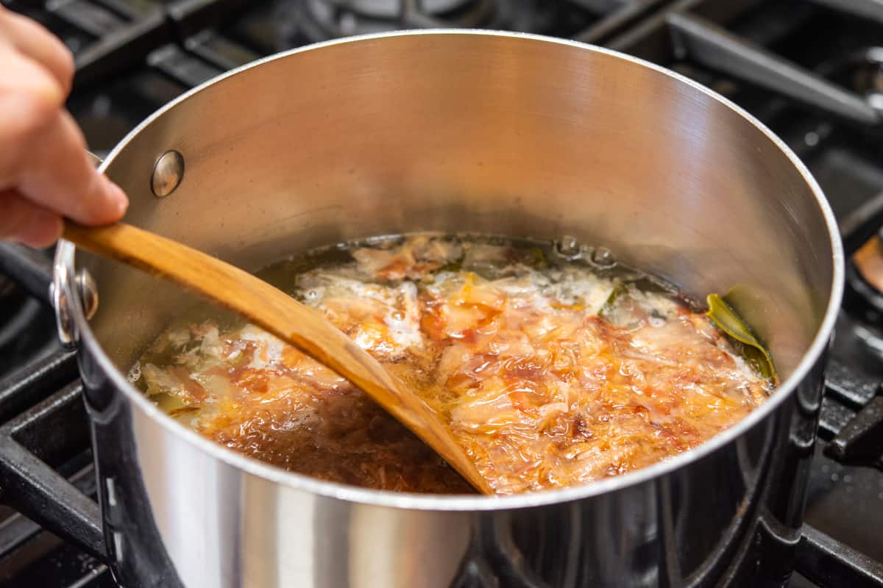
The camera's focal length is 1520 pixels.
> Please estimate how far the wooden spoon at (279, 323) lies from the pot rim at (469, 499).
100mm
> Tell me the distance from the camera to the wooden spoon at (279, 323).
440mm
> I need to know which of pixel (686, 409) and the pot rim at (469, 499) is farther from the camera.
pixel (686, 409)
